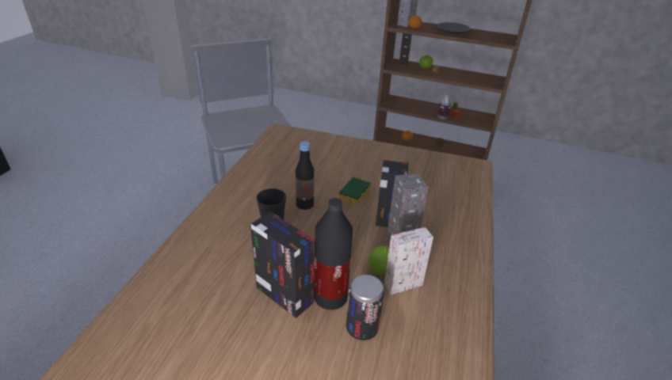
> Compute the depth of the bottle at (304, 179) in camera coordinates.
1.4 meters
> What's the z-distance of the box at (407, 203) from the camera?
1.2 meters
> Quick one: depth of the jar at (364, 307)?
1.0 meters
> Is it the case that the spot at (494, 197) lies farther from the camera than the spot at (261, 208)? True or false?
true
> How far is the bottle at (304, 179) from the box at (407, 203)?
0.3 meters
